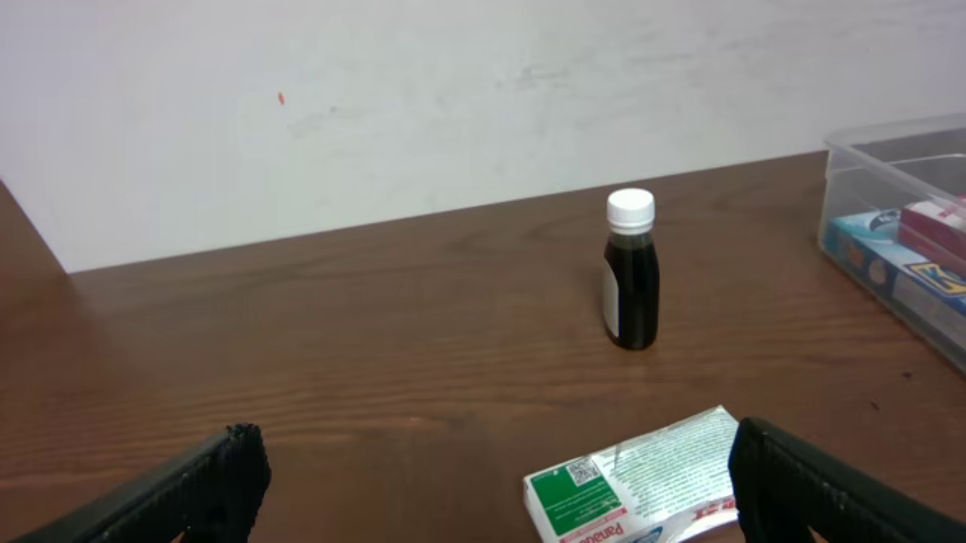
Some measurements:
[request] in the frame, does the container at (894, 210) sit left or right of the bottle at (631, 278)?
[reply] Right.
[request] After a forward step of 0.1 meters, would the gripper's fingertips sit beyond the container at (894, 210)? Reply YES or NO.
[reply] NO.
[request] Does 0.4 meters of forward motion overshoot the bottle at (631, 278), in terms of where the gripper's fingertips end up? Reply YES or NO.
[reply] YES.
